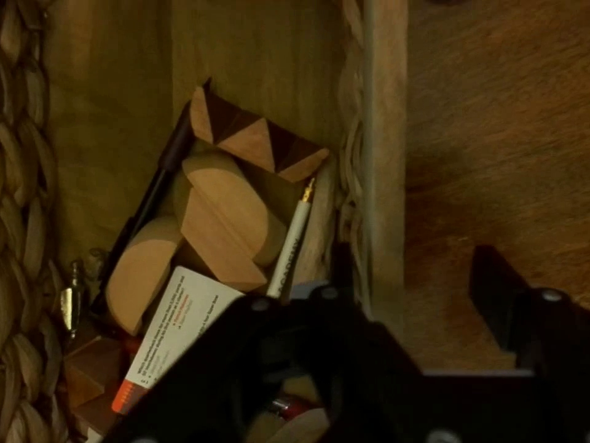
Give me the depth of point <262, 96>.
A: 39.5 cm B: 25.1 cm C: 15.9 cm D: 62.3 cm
B

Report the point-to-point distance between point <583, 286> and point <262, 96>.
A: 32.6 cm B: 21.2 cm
B

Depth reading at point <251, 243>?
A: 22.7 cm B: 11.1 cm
A

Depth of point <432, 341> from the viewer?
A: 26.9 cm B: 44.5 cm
A

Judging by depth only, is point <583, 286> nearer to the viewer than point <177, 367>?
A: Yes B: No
B

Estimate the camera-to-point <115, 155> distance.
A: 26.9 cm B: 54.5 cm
A

